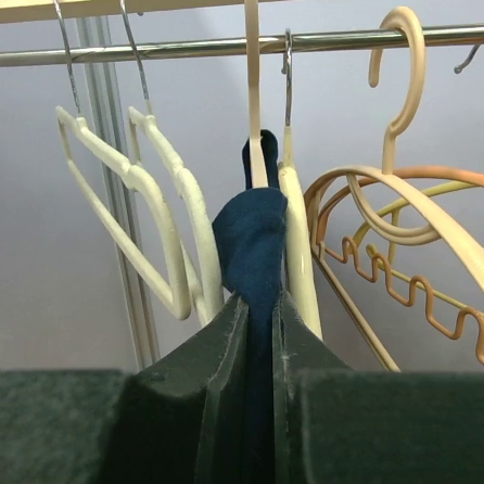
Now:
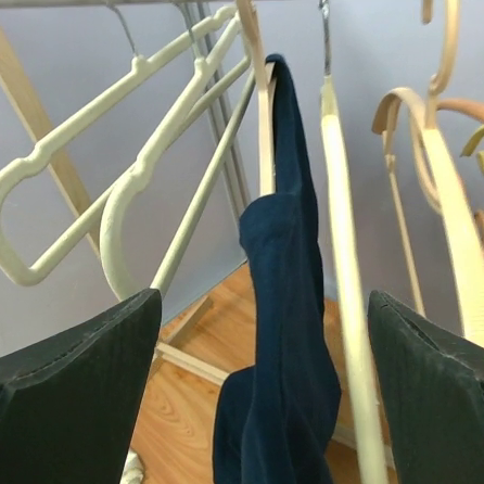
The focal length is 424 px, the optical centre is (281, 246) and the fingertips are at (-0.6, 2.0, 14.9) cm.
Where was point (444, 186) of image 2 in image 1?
[429, 212]
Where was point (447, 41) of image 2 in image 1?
[415, 78]
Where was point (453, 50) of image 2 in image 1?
[419, 88]
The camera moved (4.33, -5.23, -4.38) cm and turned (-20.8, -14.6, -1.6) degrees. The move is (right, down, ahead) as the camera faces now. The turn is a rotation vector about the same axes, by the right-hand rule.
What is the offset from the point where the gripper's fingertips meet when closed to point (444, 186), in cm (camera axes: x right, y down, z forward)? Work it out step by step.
Same point in image 1: (429, 212)
Lens distortion: small
With the camera's turn undone = (429, 212) rotated by (20.8, 14.6, 1.6) degrees = (596, 33)
Shift in y = 33 - 186 = -153 px
Pixels from centre = 33 - 246 = -213 px
Depth = (focal length · move down - pixels from centre · move ahead) / shift = (424 · (-5.23) - (-213) · (-4.38)) / (-153) = (-2217.52 - 932.94) / (-153) = -3150.46 / (-153) = 20.6 cm
Right of the camera = (x - centre x) · depth / focal length = (444 - 281) · 20.6 / 424 = 7.9 cm
Down from the camera = (y - centre y) · depth / focal length = (186 - 246) · 20.6 / 424 = -2.9 cm
From the fingertips = (right, down, depth) - fingertips = (7.9, -2.9, 20.6) - (-0.6, 2.0, 14.9) = (8.5, -4.9, 5.7) cm
Between the fingers? no
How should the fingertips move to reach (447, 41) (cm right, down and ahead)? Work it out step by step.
Same point in image 1: (415, 78)
Lens distortion: small
With the camera's turn undone = (415, 78) rotated by (20.8, 14.6, 1.6) degrees = (621, -183)
Shift in y = -183 - 41 = -224 px
Pixels from centre = -183 - 246 = -429 px
Depth = (focal length · move down - pixels from centre · move ahead) / shift = (424 · (-5.23) - (-429) · (-4.38)) / (-224) = (-2217.52 - 1879.02) / (-224) = -4096.54 / (-224) = 18.3 cm
Right of the camera ≈ 7.3 cm
Down from the camera ≈ -9.0 cm
From the fingertips = (right, down, depth) - fingertips = (7.3, -9.0, 18.3) - (-0.6, 2.0, 14.9) = (7.9, -11.0, 3.4) cm
Between the fingers? no
